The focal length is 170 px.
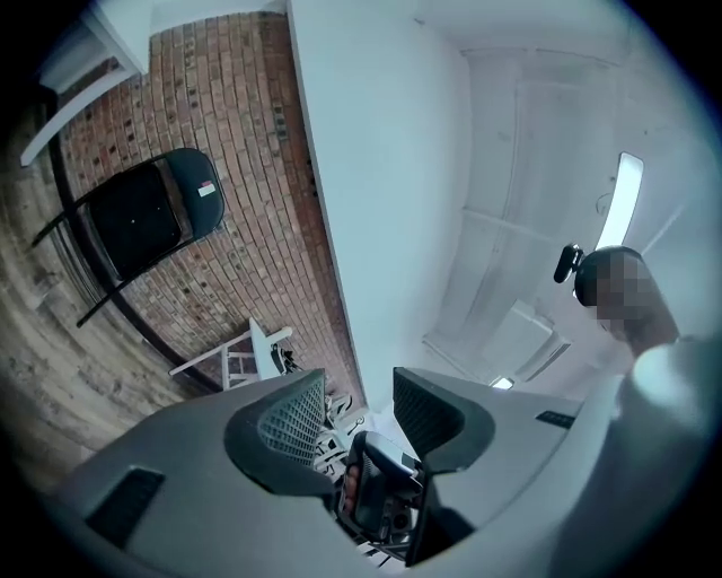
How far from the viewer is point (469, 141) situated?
1.181 metres

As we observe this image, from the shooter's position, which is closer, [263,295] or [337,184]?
[337,184]

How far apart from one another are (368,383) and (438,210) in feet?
8.206

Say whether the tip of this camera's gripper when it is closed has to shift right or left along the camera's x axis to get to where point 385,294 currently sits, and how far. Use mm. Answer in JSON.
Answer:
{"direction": "right", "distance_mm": 218}

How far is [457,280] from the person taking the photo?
2.149 m

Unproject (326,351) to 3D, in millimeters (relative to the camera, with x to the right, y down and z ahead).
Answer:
(-347, 680, 1675)

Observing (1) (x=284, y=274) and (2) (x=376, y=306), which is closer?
(1) (x=284, y=274)

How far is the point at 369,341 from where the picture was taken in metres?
1.788

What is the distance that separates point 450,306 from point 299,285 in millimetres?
2250

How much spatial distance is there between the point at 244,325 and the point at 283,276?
1.478ft

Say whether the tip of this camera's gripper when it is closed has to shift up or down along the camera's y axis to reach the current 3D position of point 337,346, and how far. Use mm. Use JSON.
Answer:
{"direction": "down", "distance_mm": 586}

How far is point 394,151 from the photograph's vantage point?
2.908ft

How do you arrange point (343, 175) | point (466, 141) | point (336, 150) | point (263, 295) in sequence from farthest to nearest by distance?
point (466, 141)
point (263, 295)
point (343, 175)
point (336, 150)

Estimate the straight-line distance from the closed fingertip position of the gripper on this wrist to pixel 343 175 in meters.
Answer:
0.955

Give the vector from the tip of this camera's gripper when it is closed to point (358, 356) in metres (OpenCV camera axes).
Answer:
(-0.031, 0.729, 1.701)

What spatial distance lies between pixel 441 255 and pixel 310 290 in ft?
4.772

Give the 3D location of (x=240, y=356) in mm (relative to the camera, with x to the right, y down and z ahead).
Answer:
(-721, 426, 865)

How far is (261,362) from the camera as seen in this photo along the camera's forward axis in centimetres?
78.1

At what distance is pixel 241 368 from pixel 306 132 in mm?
1308

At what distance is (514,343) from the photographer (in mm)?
1411

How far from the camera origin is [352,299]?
131.8 cm

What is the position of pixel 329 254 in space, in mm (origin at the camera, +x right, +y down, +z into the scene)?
(-212, -220, 1169)

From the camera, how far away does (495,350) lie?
166.0 cm

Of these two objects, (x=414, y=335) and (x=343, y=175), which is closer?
(x=343, y=175)

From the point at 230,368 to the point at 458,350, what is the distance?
3.123m

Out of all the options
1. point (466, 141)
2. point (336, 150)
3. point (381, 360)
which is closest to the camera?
point (336, 150)

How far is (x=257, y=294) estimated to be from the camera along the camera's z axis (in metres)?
0.988
